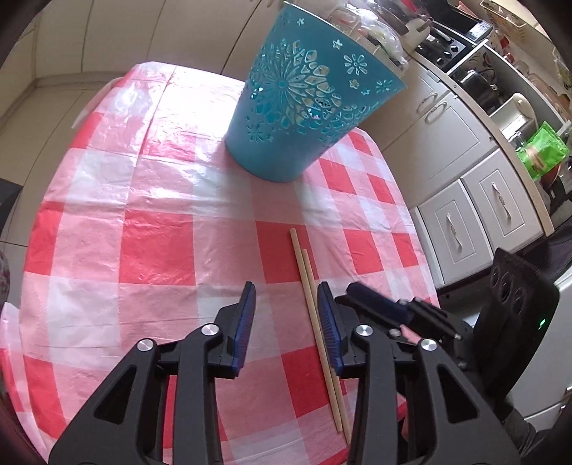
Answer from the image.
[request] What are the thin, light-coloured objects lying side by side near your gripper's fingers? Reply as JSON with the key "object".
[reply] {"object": "wooden sticks"}
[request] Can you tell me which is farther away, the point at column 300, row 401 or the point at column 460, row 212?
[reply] the point at column 460, row 212
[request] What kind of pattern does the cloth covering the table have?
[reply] It has a checked pattern of red or pink and white squares.
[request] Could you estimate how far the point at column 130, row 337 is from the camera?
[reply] 98 mm
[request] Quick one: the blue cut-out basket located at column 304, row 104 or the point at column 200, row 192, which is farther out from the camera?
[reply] the point at column 200, row 192
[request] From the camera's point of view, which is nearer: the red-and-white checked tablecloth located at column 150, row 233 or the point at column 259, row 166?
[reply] the red-and-white checked tablecloth located at column 150, row 233
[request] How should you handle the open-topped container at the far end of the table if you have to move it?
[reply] Keep it upright and move it slowly so that the things inside don't spill out.
